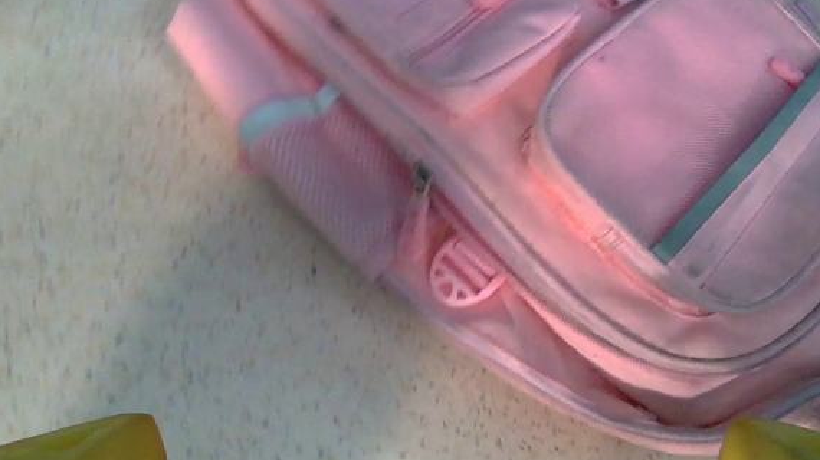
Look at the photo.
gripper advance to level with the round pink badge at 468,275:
16.4 cm.
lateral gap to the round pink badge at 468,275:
1.3 cm right.
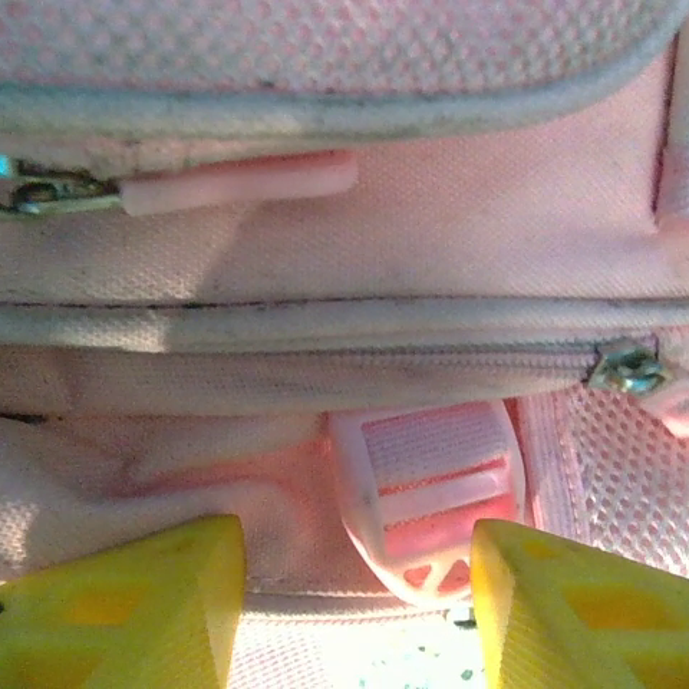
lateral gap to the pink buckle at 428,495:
1.1 cm right.
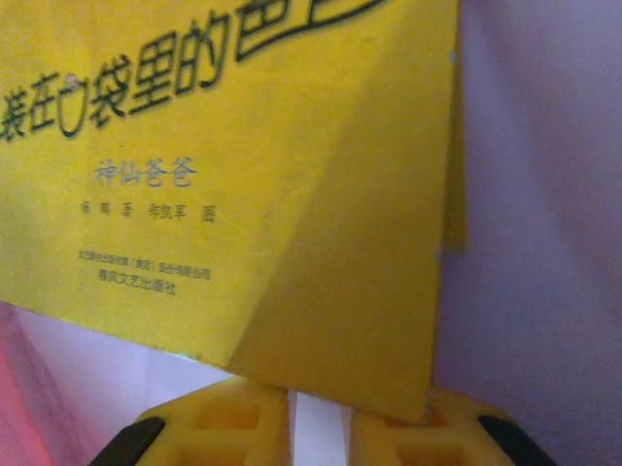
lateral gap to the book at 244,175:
1.5 cm left.
